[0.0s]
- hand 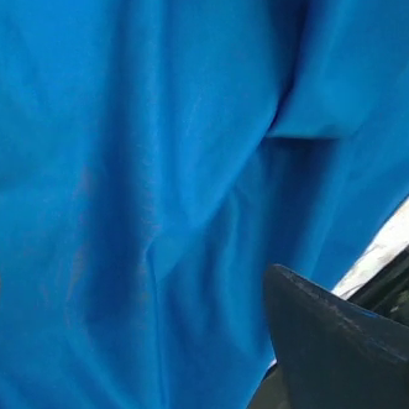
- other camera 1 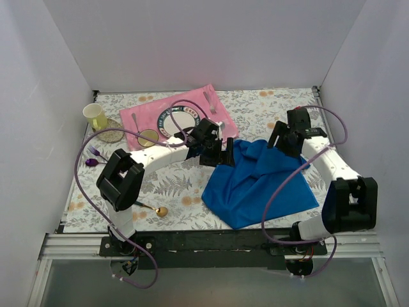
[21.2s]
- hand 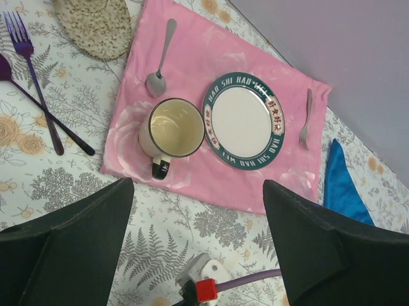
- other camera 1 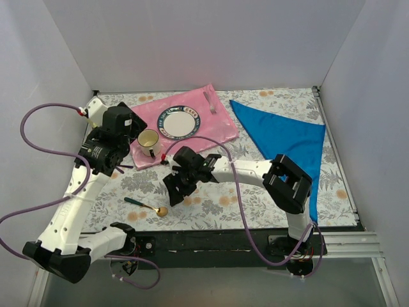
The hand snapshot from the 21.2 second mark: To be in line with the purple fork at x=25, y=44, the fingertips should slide 258 mm left.
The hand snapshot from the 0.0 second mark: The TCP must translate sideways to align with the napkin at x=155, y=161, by 11 mm right.
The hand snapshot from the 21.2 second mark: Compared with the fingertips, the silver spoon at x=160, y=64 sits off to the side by 73 mm left.
